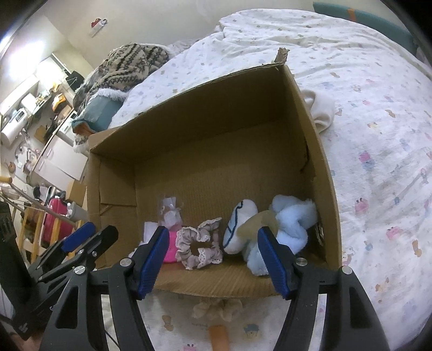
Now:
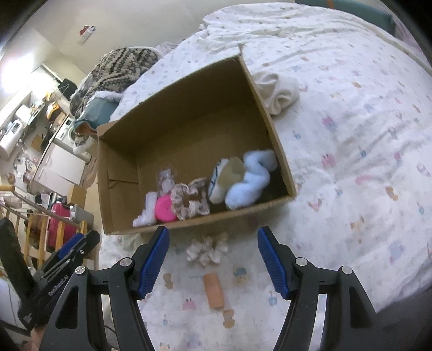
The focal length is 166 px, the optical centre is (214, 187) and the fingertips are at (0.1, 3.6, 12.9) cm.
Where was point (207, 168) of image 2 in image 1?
[221, 204]
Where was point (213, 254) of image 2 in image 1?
[223, 312]
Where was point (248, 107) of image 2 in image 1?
[279, 131]
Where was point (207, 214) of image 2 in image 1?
[219, 263]
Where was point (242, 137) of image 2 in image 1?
[269, 170]
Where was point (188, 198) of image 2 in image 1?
[197, 245]
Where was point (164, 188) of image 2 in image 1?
[167, 221]
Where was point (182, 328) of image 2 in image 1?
out of view
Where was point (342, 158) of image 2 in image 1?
[375, 204]
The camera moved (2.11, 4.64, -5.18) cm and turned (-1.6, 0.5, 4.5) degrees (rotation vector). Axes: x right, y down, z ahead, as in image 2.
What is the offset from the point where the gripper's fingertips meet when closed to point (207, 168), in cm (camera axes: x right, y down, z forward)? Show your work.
In image 1: (221, 204)
Lens distortion: small
With the camera's turn undone = (221, 204) rotated by (1.6, -0.5, -4.5) degrees = (221, 199)
Parallax in y = 199 - 168 = 31 px
Pixels from centre = 199 - 187 = 12 px
Depth = (focal length * move down - pixels from centre * move ahead) / parallax = (166 * 4.64 - 12 * (-5.18)) / 31 = (770.24 - (-62.16)) / 31 = 832.4 / 31 = 26.9 cm
Right of the camera = (x - centre x) * depth / focal length = (207 - 214) * 26.9 / 166 = -1.1 cm
Down from the camera = (y - centre y) * depth / focal length = (168 - 187) * 26.9 / 166 = -3.1 cm
Offset = (right, down, depth) - fingertips = (-1.1, -3.1, 26.9) - (0.1, 3.6, 12.9) = (-1.2, -6.7, 14.0) cm
Is that point where the fingertips would close? no
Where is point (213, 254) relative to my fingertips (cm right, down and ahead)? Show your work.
In image 1: (223, 312)
Lens distortion: too large to triangulate
Estimated depth: about 20.0 cm
Right of the camera: about -0.2 cm
Down from the camera: about 8.5 cm
Offset = (right, down, depth) - fingertips = (-0.2, 8.5, 20.0) - (0.1, 3.6, 12.9) = (-0.3, 4.9, 7.1) cm
Is that point where the fingertips would close? no
